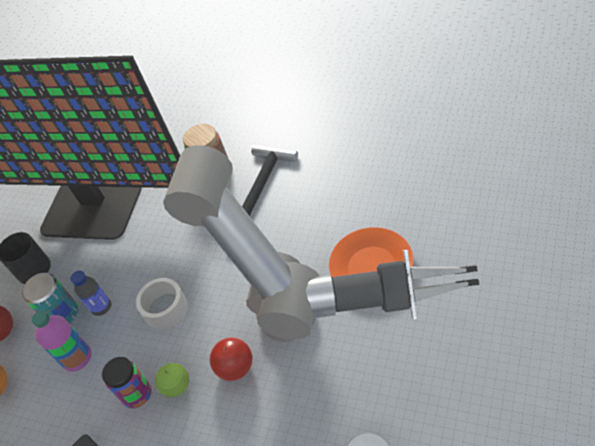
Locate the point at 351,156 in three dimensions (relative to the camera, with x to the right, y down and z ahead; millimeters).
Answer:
(125, -153, 1667)

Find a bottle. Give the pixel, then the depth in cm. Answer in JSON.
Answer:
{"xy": [61, 341], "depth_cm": 138.3}

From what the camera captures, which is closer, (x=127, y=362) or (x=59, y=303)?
(x=127, y=362)

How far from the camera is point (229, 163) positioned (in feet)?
3.77

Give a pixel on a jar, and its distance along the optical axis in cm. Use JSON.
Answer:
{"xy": [126, 382], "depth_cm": 131.3}

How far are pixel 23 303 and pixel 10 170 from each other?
0.31 m

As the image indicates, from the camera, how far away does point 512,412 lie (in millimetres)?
1237

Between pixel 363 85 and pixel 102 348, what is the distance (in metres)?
0.88

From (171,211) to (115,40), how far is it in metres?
1.18

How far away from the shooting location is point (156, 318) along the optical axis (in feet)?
4.75

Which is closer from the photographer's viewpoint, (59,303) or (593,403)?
(593,403)

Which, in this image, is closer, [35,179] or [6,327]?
[6,327]

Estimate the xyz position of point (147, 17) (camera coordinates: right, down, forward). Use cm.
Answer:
(-44.9, -61.6, 217.2)

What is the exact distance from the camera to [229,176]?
1150 mm

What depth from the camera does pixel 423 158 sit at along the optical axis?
162.1 centimetres

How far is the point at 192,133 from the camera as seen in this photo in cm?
162.7

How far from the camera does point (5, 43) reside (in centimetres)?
224.0

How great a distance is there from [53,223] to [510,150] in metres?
1.06

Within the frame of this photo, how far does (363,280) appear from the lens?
1162 mm
